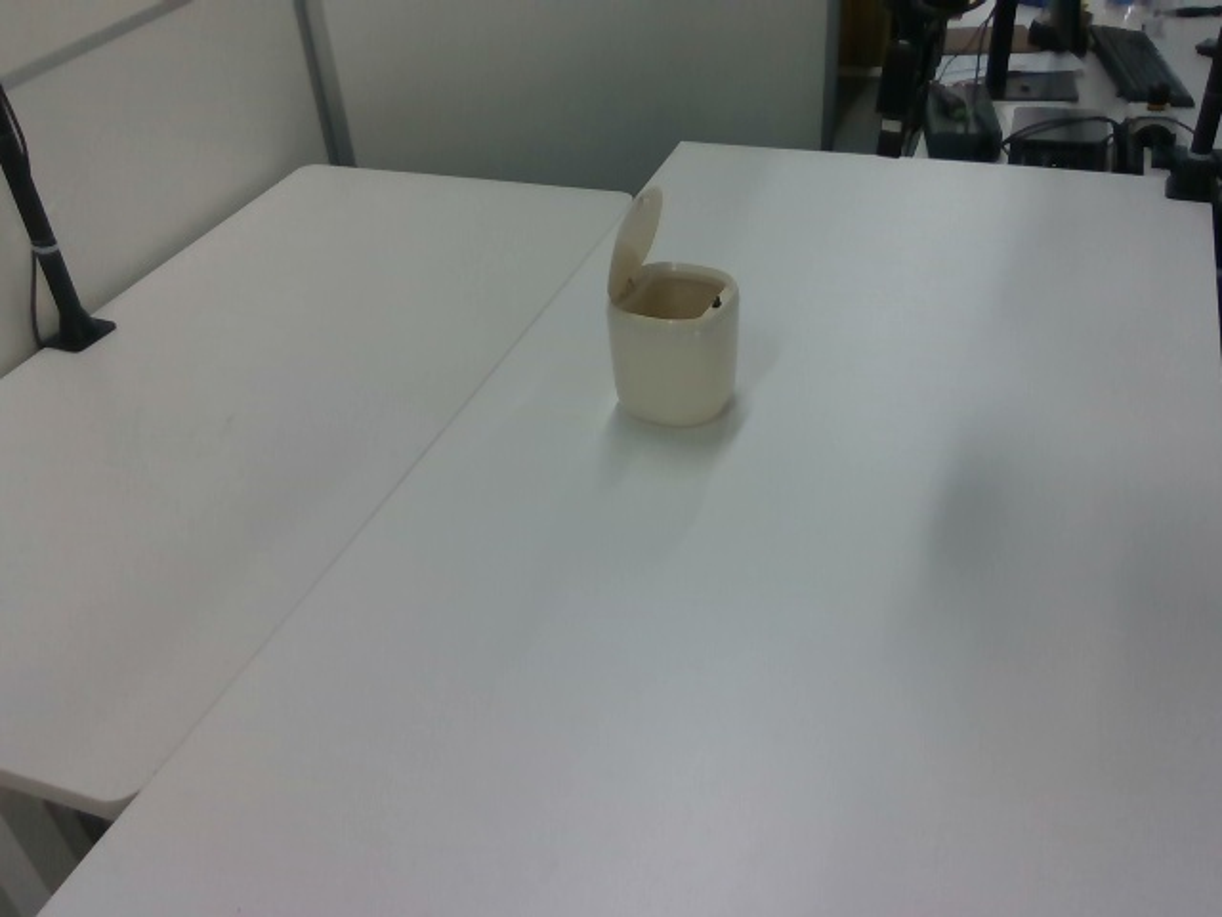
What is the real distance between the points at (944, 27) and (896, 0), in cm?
10.4
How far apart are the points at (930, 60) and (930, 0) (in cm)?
5.3
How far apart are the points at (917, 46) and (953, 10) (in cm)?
4.9
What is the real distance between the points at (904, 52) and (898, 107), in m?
0.04
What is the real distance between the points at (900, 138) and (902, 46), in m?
0.08
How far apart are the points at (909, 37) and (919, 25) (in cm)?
1.2
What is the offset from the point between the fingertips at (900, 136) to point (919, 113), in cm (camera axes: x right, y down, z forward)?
2.4, -2.8, 2.5
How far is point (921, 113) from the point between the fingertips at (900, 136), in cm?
4.5
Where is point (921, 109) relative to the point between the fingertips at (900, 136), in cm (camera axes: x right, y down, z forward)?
2.5, -3.1, 2.2
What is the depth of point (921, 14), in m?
0.96
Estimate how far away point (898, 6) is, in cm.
96.4
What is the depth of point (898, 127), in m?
1.00
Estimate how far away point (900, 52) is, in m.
0.95
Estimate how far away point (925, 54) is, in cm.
98.6
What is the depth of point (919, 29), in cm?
96.4
